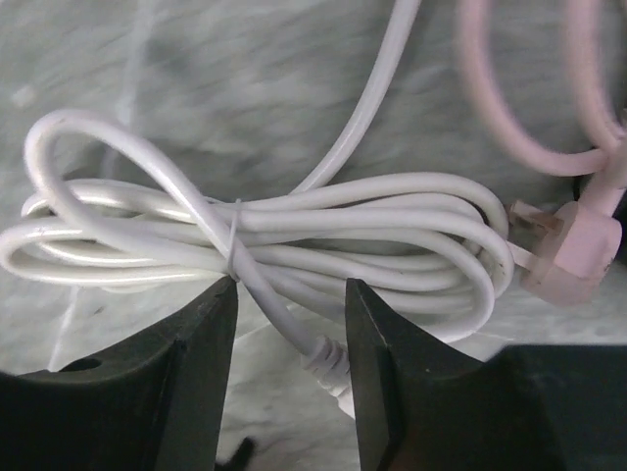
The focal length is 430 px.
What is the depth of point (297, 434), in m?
0.200
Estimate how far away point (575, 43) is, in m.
0.145
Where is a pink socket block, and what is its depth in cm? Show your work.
Position in the image: (574, 252)
Endpoints: (551, 303), (593, 211)
Size in the image = √((593 − 551)² + (303 − 211)²) = 101 px
Physical size ≈ 3.4 cm
Depth = focal length × physical size ÷ size in the image = 430 × 3.4 ÷ 101 = 14.5 cm
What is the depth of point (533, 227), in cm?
15.4
